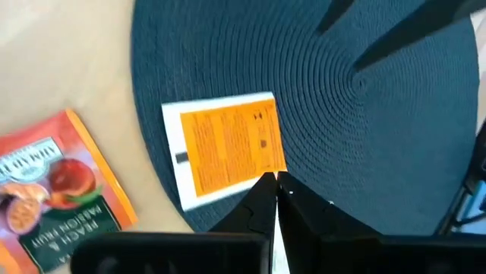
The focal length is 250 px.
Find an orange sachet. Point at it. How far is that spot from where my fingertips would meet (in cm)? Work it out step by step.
Where the fingertips would meet: at (267, 182), depth ≈ 11.0 cm
Orange sachet: at (229, 144), depth ≈ 18.1 cm
Ahead = object depth − fingertip depth = 18.1 − 11.0 = 7.1 cm
Right of the fingertips ≈ -2.1 cm
Down from the fingertips ≈ -1.5 cm
Distance = √(ahead² + right² + down²) = √(7.1² + (-2.1)² + (-1.5)²) = 7.6 cm
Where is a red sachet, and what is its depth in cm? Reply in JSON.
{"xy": [53, 191], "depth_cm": 13.7}
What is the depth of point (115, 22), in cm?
15.1
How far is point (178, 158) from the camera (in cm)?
16.6
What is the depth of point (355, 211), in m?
0.238
